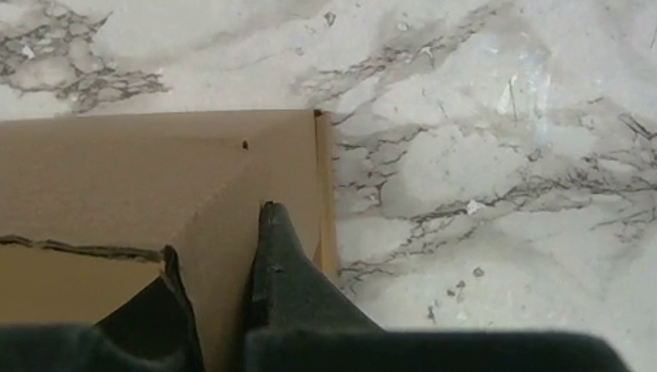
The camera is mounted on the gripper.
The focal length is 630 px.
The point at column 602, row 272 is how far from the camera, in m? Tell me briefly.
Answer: Estimated at 0.365 m.
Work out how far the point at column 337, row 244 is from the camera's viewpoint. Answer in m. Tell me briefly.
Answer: 0.371 m from the camera.
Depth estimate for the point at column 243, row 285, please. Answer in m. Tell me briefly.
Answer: Its depth is about 0.094 m.
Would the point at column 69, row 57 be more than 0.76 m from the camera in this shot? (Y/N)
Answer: N.
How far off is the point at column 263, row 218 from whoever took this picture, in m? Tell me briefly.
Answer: Approximately 0.130 m.
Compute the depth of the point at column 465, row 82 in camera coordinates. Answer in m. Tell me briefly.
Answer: The camera is 0.358 m from the point at column 465, row 82.
